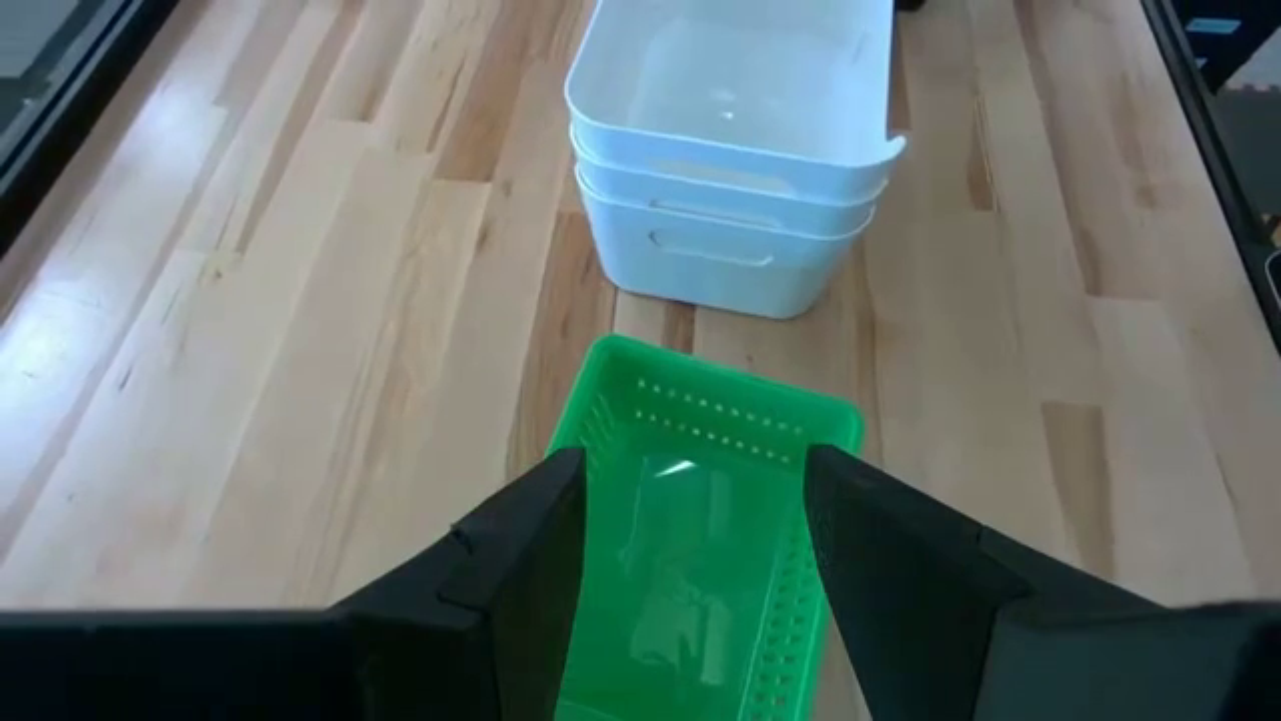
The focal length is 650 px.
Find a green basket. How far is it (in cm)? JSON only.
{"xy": [701, 619], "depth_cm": 28.1}
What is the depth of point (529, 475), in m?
0.093
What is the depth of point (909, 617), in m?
0.073
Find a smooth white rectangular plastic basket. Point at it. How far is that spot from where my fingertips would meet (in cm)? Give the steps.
Where the fingertips would meet: pixel (705, 479), depth: about 11.0 cm
Smooth white rectangular plastic basket: pixel (705, 199), depth: about 27.3 cm
Forward = object depth - fingertip depth = 27.3 - 11.0 = 16.3 cm
Right of the fingertips: about 1.5 cm
Down from the fingertips: about -8.9 cm
Straight-line distance = sqrt(forward^2 + right^2 + down^2) = sqrt(16.3^2 + 1.5^2 + (-8.9)^2) = 18.6 cm
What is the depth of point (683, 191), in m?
0.271
